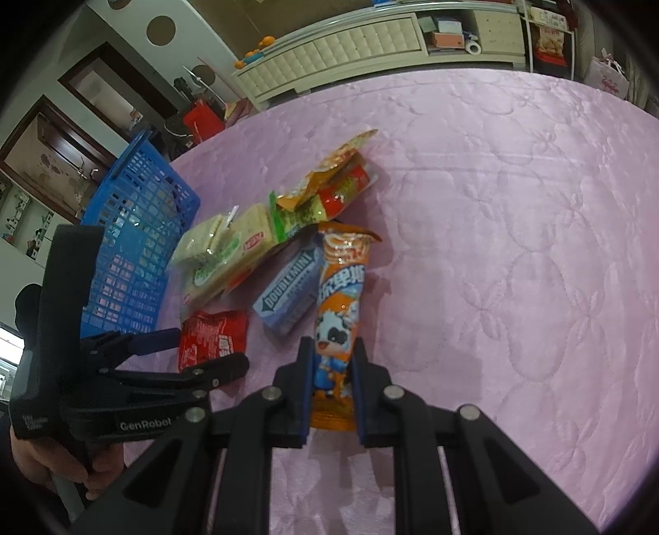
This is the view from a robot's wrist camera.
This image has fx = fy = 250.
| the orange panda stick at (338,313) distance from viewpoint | 11.0 cm |
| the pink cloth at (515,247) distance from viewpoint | 12.2 cm |
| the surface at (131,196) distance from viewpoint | 18.5 cm |
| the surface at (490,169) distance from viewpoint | 14.6 cm |
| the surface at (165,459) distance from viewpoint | 4.6 cm |
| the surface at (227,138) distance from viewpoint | 35.6 cm |
